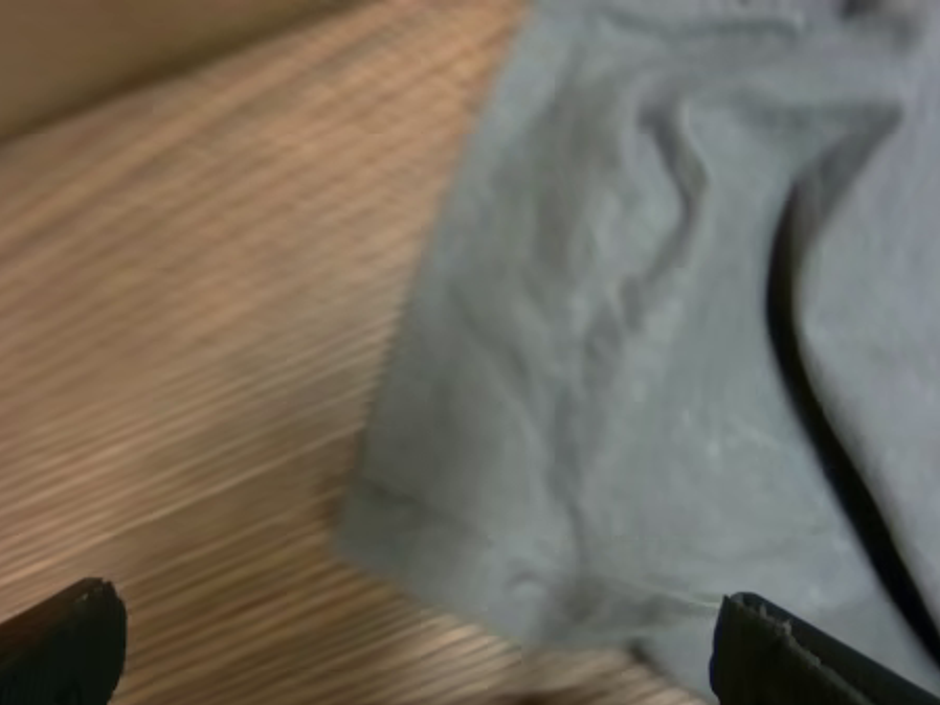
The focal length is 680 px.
end effector tip to the grey cloth seen at 591,490 distance: 9.9 cm
